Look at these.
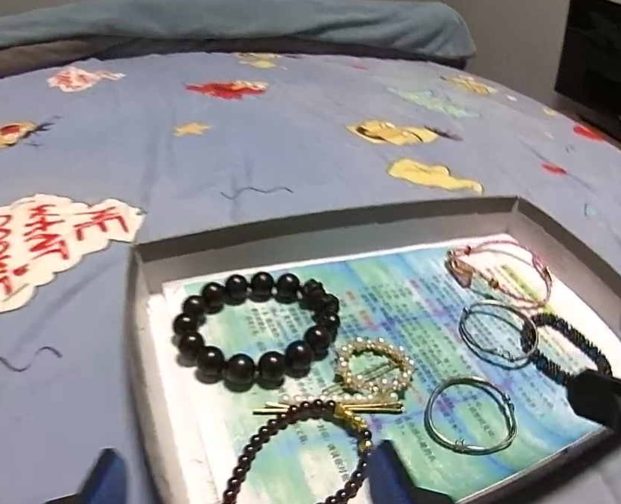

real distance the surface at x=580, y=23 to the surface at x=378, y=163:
1554 mm
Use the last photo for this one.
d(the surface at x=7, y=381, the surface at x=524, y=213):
367 mm
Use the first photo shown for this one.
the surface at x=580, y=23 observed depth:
1375 mm
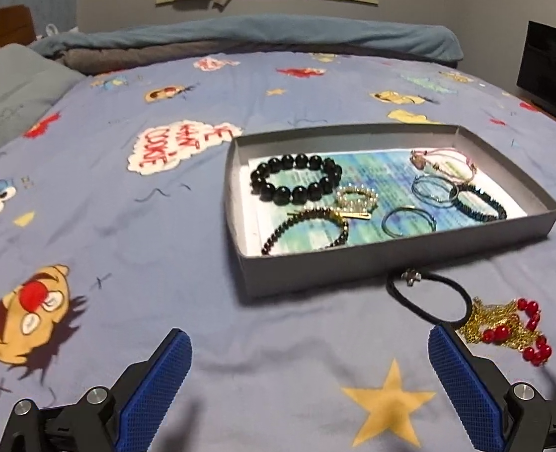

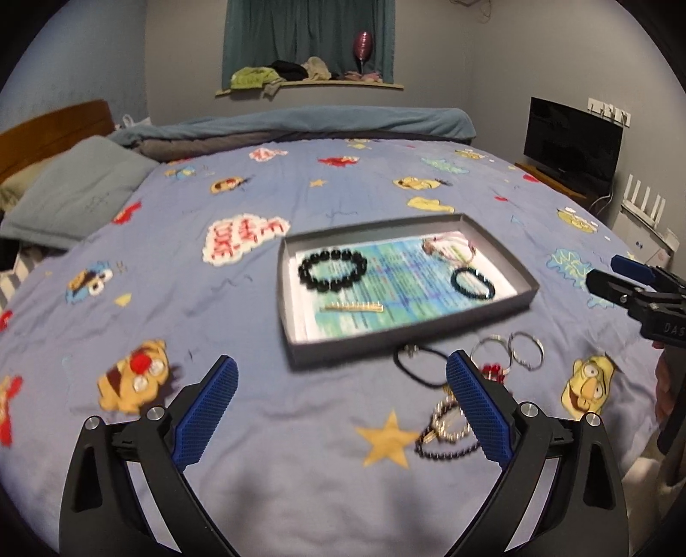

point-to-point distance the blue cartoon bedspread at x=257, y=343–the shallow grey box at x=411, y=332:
153 mm
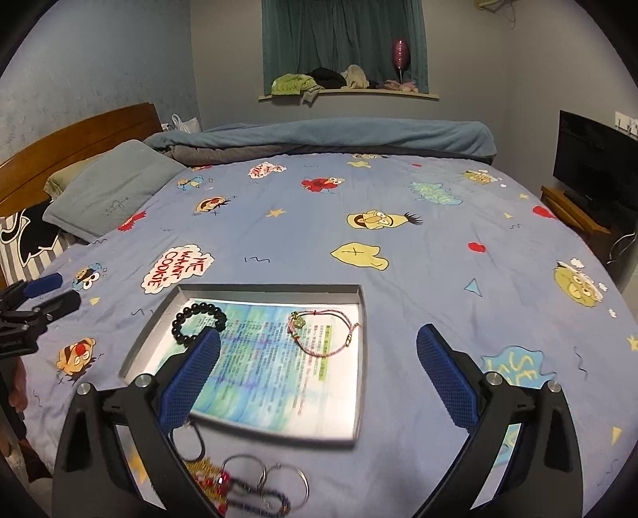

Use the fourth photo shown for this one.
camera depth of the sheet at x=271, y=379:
248 mm
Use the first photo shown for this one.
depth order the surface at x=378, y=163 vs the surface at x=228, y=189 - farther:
the surface at x=378, y=163
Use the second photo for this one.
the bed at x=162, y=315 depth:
179 mm
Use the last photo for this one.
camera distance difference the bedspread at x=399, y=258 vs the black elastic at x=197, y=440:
215 mm
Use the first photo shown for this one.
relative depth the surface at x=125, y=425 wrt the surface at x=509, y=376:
-50 mm
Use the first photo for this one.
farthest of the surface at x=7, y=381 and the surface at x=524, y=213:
the surface at x=524, y=213
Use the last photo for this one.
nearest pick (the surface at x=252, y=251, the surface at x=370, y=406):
the surface at x=370, y=406
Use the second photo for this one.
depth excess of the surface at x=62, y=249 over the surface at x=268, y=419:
101 mm
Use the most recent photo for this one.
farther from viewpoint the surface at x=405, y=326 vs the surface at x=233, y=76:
the surface at x=233, y=76
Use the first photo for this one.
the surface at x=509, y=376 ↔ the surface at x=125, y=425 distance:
196 mm
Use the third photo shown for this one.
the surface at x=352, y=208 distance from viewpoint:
486 mm
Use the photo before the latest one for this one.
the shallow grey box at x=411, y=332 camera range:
235 mm
